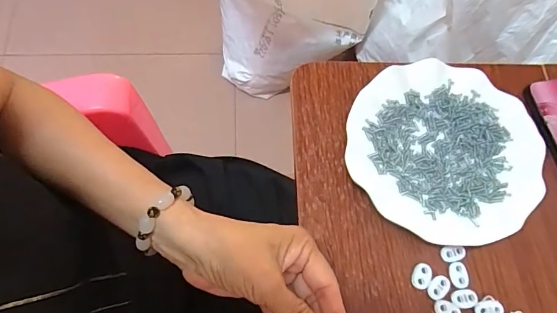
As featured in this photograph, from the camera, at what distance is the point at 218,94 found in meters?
1.018

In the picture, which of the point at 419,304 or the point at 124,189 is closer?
the point at 124,189

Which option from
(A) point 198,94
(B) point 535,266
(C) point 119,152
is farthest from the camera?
(A) point 198,94

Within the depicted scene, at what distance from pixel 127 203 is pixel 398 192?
0.237 metres

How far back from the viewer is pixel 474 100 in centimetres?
39.7

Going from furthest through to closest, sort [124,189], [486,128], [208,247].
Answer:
[486,128] > [124,189] > [208,247]

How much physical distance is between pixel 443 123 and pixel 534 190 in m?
0.101

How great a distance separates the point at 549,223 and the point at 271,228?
27.5 centimetres

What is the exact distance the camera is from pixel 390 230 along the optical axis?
361 mm

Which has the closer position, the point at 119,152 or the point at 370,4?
the point at 119,152

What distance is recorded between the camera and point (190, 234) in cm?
26.4

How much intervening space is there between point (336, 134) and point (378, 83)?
6.6 cm

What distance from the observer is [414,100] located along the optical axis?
0.398 meters

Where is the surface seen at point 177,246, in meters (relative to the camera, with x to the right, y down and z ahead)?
(-0.070, 0.063, 0.267)

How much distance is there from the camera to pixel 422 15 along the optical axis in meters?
0.730

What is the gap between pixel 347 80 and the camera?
412mm

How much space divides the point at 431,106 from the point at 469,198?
101mm

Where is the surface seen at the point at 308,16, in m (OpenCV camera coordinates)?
(0.060, -0.284, 0.782)

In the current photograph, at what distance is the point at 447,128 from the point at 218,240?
26.5 centimetres

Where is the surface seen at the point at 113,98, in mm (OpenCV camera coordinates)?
(-182, -64, 426)

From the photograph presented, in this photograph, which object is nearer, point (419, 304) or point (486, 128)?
point (419, 304)

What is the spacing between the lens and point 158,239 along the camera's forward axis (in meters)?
0.280

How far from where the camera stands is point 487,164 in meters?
0.380
